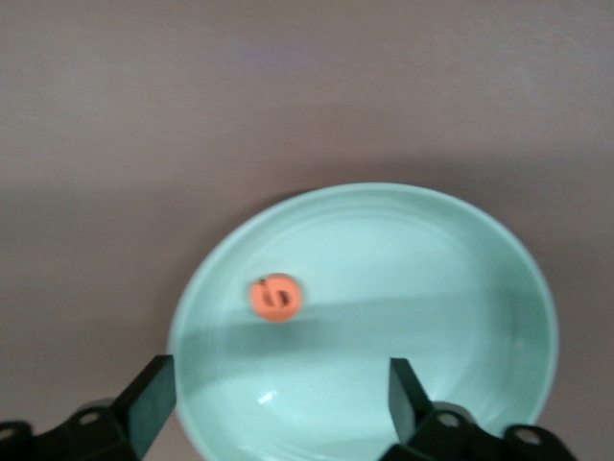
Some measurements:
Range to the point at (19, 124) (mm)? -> 180 millimeters
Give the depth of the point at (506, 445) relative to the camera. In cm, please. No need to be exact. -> 10 centimeters
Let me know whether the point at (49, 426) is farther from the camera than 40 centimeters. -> No
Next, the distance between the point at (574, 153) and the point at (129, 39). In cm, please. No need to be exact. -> 23 centimeters
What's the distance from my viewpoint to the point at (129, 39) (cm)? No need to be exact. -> 17 centimeters
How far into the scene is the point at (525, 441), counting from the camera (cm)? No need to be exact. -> 9 centimeters
